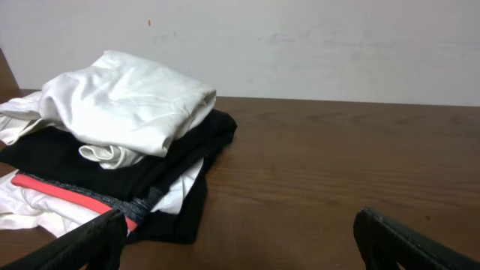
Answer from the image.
How far do the fingertips need to slide left or right to match up with the dark cloth at column 43, row 154?
a) 20 centimetres right
b) 20 centimetres left
Answer: b)
How far should I advance the hand so its fingertips are level with the dark cloth at column 43, row 154?
a) 14 centimetres
b) 26 centimetres
c) 95 centimetres
d) 50 centimetres
Answer: a)
